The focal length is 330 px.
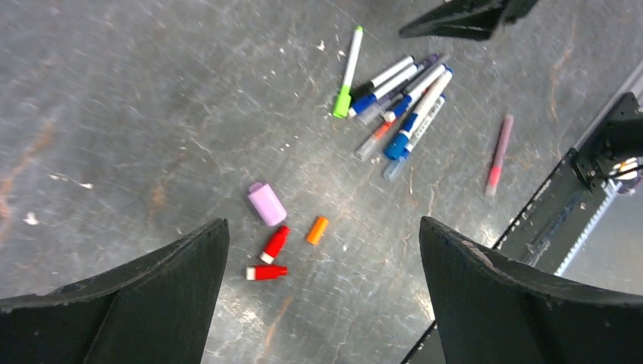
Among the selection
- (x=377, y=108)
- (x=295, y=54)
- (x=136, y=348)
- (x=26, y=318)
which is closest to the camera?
(x=26, y=318)

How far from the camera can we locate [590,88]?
0.535 metres

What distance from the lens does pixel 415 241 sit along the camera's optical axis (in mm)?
407

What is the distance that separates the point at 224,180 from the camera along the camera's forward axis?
0.324m

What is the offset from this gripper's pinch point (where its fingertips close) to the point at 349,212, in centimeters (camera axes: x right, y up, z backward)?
(2.9, -1.5, -22.5)

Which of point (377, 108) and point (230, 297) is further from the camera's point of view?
point (377, 108)

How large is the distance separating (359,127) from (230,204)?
0.167 meters

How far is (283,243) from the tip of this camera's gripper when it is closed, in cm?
19.6

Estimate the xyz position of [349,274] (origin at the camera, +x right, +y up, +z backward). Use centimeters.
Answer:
(2.7, -10.5, -37.4)

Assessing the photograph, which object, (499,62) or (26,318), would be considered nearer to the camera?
(26,318)

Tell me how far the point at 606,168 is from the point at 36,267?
2.485ft

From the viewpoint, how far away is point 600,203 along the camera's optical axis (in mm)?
539

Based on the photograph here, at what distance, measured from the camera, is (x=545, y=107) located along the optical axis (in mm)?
496

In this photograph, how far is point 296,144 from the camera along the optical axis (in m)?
0.352

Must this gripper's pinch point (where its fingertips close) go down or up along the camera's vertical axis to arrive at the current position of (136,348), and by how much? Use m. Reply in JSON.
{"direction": "down", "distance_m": 0.021}

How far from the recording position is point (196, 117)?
1.034ft

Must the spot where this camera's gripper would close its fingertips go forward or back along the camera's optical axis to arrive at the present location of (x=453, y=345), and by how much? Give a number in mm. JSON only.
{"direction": "back", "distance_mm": 42}

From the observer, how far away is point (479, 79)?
17.57 inches

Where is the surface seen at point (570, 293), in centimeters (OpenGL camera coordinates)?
(4.8, -2.2, -6.4)

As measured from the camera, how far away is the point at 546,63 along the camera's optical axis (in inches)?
19.53

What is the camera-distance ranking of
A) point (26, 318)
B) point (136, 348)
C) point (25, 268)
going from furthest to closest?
point (25, 268)
point (136, 348)
point (26, 318)

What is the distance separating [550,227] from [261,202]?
1.463 feet

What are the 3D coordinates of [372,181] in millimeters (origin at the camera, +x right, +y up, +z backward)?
(54, 2, -385)

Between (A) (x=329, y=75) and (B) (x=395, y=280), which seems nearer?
(A) (x=329, y=75)

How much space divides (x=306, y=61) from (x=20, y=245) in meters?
0.308

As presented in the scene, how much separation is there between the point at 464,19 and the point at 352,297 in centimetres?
30.0

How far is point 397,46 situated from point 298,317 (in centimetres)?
33.6
